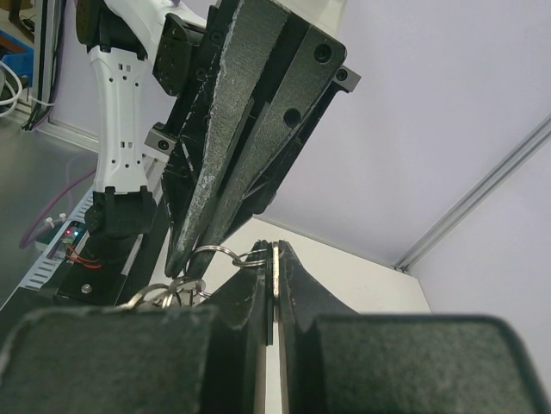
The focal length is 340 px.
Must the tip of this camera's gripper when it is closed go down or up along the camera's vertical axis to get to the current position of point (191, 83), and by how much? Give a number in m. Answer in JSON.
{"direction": "up", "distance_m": 0.088}

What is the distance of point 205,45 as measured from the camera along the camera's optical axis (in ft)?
0.566

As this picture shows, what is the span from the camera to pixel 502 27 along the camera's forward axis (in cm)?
64.9

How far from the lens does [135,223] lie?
488mm

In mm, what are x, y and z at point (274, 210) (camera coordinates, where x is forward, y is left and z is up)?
(921, 6, 1)

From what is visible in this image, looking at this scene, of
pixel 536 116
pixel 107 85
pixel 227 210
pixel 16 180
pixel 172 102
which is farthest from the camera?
pixel 536 116

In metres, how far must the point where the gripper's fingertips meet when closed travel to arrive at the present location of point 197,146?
0.069

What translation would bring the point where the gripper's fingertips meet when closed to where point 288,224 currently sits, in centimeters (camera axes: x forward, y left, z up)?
(80.2, -3.6, -2.0)

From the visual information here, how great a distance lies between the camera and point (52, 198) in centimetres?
59.4

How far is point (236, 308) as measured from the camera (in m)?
0.080

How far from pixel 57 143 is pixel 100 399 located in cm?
82.1

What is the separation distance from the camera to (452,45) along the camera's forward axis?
668 millimetres

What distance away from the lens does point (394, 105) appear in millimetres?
745

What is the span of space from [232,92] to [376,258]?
0.984m

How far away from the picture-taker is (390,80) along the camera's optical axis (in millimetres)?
711

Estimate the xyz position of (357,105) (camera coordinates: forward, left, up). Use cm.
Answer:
(74.3, -18.0, 23.4)

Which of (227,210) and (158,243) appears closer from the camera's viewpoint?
(227,210)

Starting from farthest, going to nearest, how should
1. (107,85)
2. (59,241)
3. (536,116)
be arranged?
(536,116), (59,241), (107,85)

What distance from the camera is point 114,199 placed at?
1.514 feet

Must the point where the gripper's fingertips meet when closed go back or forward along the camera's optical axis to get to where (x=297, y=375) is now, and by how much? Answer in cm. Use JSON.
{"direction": "back", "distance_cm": 9.5}

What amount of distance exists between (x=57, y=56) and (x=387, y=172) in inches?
30.31

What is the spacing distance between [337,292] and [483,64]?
579 millimetres

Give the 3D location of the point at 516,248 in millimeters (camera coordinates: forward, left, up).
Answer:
(735, -532, -83)

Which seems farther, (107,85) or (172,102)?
(172,102)

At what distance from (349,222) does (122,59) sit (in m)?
0.699

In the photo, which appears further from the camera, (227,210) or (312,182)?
(312,182)

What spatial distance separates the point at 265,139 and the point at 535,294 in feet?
2.519
